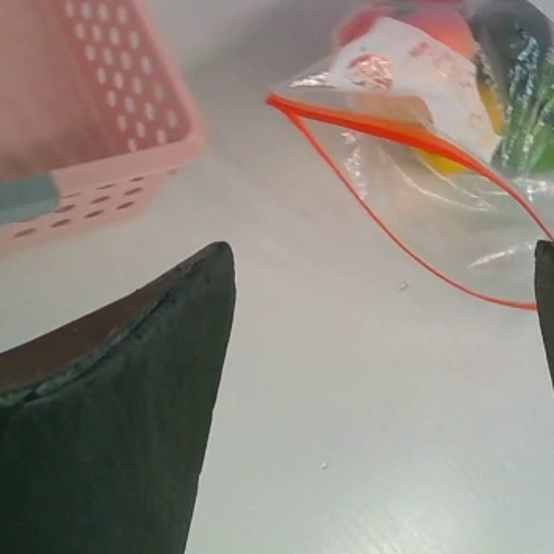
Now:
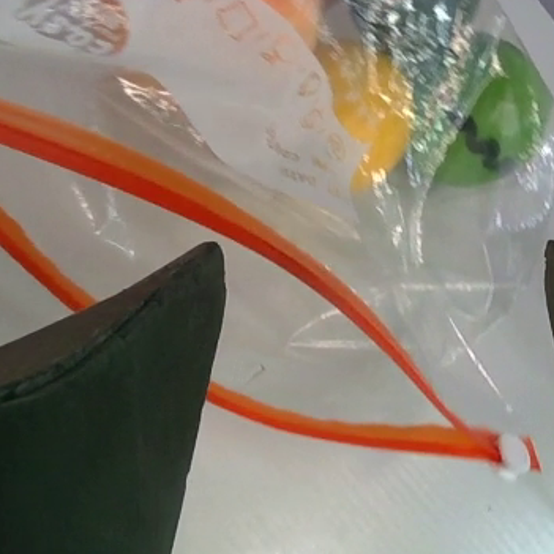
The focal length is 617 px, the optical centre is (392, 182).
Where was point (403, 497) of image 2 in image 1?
[498, 372]
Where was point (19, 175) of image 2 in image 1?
[265, 161]
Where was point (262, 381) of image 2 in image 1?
[406, 289]
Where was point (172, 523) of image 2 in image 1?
on the gripper
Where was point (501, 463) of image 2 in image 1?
out of view
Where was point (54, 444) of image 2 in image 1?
on the gripper
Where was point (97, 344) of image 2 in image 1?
on the gripper
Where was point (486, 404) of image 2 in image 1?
out of view
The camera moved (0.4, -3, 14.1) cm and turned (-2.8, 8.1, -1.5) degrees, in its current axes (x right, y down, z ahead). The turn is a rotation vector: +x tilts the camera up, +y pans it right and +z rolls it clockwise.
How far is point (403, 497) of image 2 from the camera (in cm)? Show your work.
Match in image 1: (498, 372)
Lens distortion: small
Corrected for the turn = (498, 372) rotated by (2.8, -8.1, 1.5) degrees = (404, 339)
Disparity in y = 339 - 497 = -158 px
Pixels from centre = 339 - 182 = 157 px
Depth = (focal length * move down - pixels from centre * move ahead) / disparity = (617 * (-3) - 157 * 14.1) / (-158) = (-1851 - 2213.7) / (-158) = -4064.7 / (-158) = 25.7 cm
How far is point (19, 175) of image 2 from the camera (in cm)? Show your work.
Match in image 1: (265, 161)
Lens distortion: small
Corrected for the turn = (265, 161) rotated by (2.8, -8.1, 1.5) degrees = (171, 125)
Disparity in x = 171 - 19 = 152 px
Pixels from centre = 171 - 392 = -221 px
Depth = (focal length * move right - pixels from centre * move ahead) / disparity = (617 * 0.4 - (-221) * 14.1) / 152 = (246.8 - (-3116.1)) / 152 = 3362.9 / 152 = 22.1 cm
